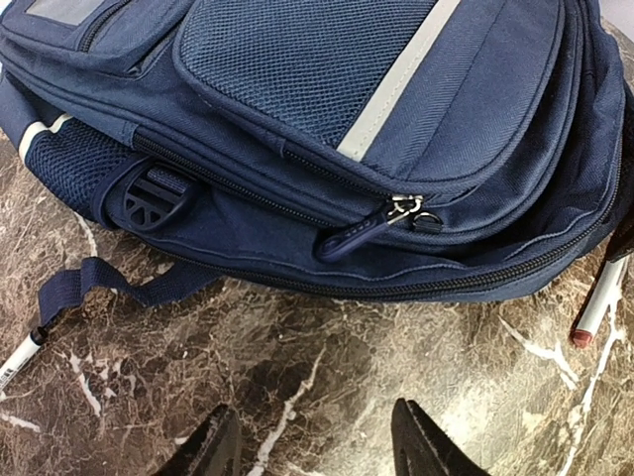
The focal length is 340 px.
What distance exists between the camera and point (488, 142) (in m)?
0.11

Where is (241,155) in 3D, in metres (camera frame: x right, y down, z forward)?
(-0.028, -0.035, 0.136)

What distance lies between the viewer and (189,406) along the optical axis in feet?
0.49

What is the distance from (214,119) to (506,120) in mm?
119

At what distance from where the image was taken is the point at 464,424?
0.14m

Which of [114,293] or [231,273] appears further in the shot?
[114,293]

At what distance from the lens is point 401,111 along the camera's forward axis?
0.12m

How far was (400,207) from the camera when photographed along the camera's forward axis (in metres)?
0.12

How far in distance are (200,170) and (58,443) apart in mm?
183

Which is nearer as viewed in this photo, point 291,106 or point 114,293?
point 291,106

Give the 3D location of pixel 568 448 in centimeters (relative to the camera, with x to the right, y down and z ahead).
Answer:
(15.3, 12.3, 13.2)

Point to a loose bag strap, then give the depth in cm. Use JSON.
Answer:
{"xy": [89, 283], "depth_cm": 14.3}

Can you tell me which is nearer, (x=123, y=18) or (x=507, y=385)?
(x=123, y=18)

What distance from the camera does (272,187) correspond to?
5.34 inches

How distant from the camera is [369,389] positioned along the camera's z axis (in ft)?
0.50

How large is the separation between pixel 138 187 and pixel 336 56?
0.343ft

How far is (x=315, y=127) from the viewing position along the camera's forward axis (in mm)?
118

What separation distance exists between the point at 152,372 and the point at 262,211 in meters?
0.10
